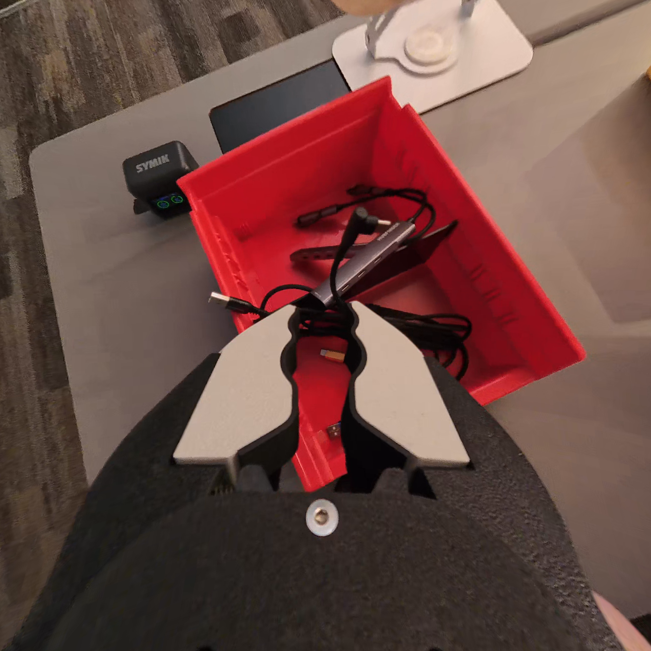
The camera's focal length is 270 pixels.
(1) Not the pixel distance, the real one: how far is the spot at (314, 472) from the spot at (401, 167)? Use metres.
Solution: approximately 0.293m
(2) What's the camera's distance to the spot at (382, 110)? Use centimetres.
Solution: approximately 26.3cm
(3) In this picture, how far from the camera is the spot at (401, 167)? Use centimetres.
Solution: approximately 27.7cm
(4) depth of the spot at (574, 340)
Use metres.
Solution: approximately 0.188m
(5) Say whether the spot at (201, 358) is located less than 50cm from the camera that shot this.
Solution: yes
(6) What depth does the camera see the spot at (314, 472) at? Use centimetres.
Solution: approximately 20.5cm
